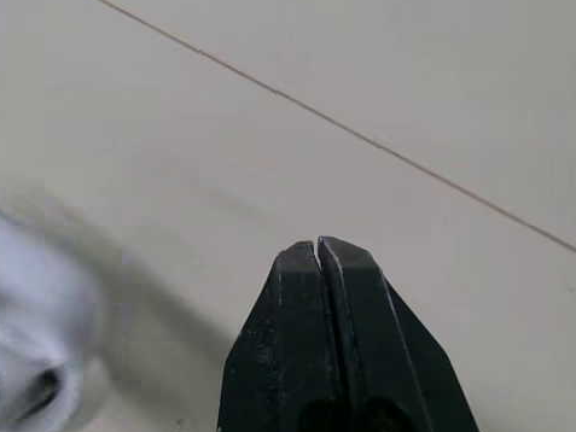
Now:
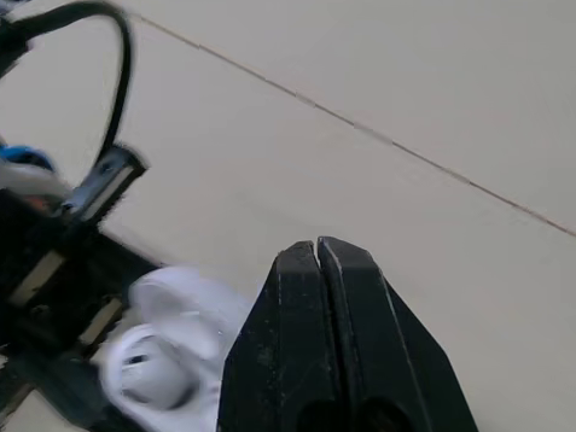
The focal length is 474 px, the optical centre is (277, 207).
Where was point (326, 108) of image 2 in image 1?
[254, 71]
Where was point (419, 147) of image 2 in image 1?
[345, 111]
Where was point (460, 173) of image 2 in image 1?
[384, 136]
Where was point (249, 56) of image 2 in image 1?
[179, 18]
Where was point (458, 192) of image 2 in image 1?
[380, 155]
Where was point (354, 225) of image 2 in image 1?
[274, 189]
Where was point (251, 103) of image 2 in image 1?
[178, 66]
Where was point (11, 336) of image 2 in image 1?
out of view
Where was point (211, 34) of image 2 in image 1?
out of view
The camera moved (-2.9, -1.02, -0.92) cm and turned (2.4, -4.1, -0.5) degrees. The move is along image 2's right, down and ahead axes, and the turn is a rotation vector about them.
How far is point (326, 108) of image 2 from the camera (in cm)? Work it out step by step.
In image 1: (254, 71)
Lens distortion: small
Corrected for the turn = (254, 71) rotated by (-2.4, 4.1, 0.5) degrees = (289, 92)
Disparity in x = 289 - 326 = -37 px
Pixels from centre = 289 - 277 = 12 px
Depth = (focal length * move right - pixels from centre * move ahead) / disparity = (474 * (-2.9) - 12 * (-0.92)) / (-37) = (-1374.6 - (-11.04)) / (-37) = -1363.56 / (-37) = 36.9 cm
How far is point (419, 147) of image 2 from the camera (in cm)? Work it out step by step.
In image 1: (345, 111)
Lens distortion: small
Corrected for the turn = (345, 111) rotated by (-2.4, 4.1, 0.5) degrees = (380, 131)
Disparity in x = 380 - 419 = -39 px
Pixels from centre = 380 - 277 = 103 px
Depth = (focal length * move right - pixels from centre * move ahead) / disparity = (474 * (-2.9) - 103 * (-0.92)) / (-39) = (-1374.6 - (-94.76)) / (-39) = -1279.84 / (-39) = 32.8 cm
